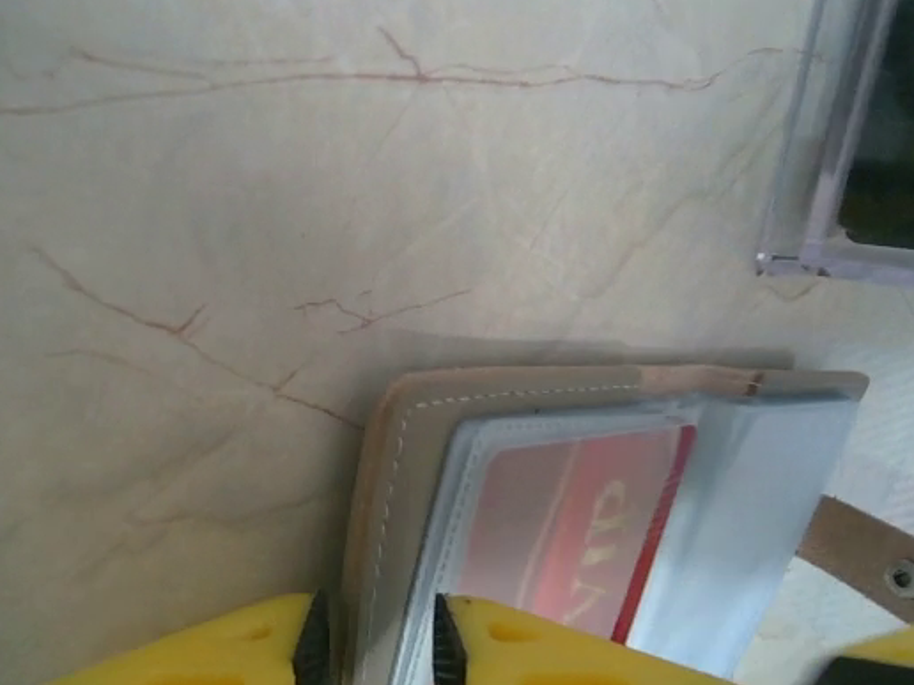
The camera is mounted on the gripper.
the red credit card @ (x=569, y=521) left-right offset relative to the gripper ... right by 3.0 cm
forward end effector travel left to the red credit card @ (x=569, y=521) ... 2.1 cm
